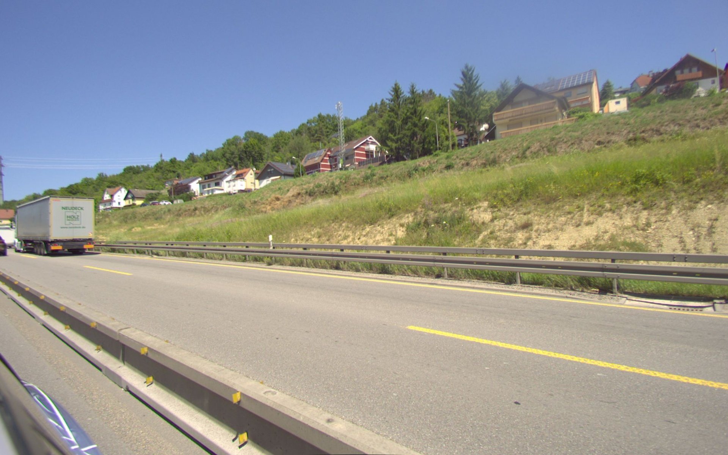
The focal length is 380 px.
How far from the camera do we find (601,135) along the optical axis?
29.7 metres

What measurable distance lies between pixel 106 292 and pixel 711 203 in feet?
56.3

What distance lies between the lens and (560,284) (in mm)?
8759

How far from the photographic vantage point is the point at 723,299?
6.89m

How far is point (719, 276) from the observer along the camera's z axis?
6.70 metres

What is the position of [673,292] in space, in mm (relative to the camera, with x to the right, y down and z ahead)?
(6330, 1304, 7608)

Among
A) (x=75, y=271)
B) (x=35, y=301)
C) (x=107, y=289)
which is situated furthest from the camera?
(x=75, y=271)

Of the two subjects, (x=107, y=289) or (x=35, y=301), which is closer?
(x=35, y=301)

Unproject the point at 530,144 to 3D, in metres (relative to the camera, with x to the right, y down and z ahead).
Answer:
(15.58, -7.19, 34.24)

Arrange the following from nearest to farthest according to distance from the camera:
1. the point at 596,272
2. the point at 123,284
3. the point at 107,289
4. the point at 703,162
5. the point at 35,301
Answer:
the point at 35,301
the point at 596,272
the point at 107,289
the point at 123,284
the point at 703,162

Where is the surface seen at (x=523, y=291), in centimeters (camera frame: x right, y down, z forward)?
(363, 139, 829)

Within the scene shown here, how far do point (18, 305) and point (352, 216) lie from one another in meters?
14.7

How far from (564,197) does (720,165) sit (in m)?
4.51

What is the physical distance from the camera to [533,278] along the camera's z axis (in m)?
9.37

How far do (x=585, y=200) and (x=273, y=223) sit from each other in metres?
17.6

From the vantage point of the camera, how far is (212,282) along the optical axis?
36.5ft

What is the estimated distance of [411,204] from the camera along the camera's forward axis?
1882cm

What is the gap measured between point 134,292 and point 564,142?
33.1 m

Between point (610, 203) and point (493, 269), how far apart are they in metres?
6.67

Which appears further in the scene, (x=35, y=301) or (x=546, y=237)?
(x=546, y=237)

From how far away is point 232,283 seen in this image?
10.8m

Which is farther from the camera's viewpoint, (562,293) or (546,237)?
(546,237)

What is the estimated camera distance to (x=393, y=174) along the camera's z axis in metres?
46.5
